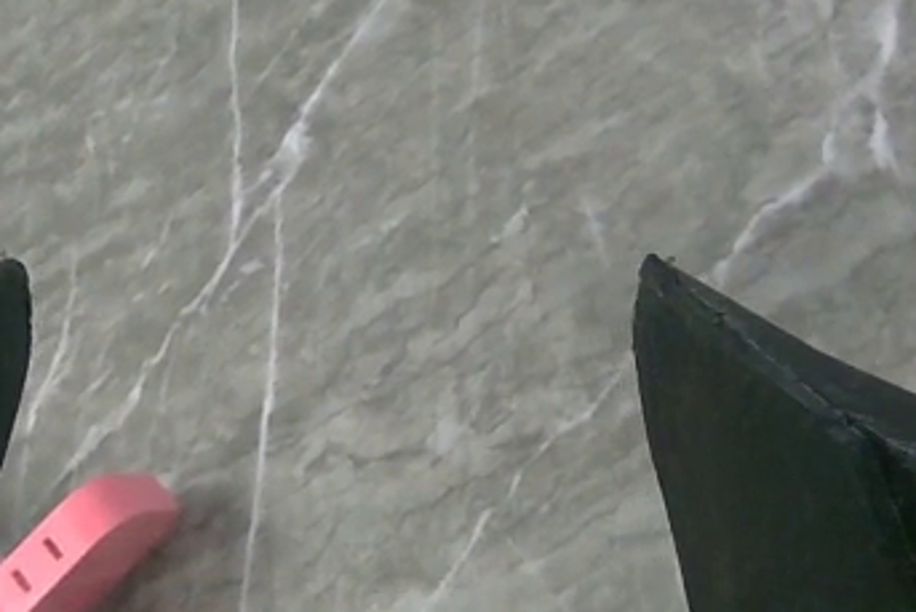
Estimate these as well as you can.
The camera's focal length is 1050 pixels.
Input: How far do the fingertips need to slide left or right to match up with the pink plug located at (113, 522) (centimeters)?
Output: left by 6.9
